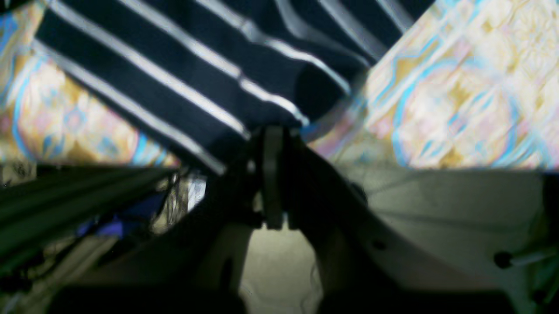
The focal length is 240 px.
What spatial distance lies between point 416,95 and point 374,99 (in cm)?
2.9

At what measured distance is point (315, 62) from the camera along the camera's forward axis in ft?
0.48

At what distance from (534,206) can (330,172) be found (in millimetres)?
1372

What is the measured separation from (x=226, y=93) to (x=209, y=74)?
0.051 ft

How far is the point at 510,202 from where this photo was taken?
96.3 centimetres

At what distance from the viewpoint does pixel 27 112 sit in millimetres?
148

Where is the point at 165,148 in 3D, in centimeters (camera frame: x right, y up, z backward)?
(-7.4, 0.6, -15.4)

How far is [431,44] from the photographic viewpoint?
15.4 cm

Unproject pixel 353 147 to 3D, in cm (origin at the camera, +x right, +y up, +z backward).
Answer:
(4.9, 0.7, -16.1)

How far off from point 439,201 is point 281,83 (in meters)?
1.04

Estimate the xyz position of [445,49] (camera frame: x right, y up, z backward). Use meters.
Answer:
(0.108, 0.070, -0.155)

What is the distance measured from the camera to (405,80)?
156mm

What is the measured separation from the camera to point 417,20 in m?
0.15

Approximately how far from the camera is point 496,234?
0.98 m

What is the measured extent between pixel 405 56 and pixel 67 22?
206 mm

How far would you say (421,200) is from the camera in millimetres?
943

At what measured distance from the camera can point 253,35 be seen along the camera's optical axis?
0.481ft

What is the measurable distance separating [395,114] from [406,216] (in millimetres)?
931
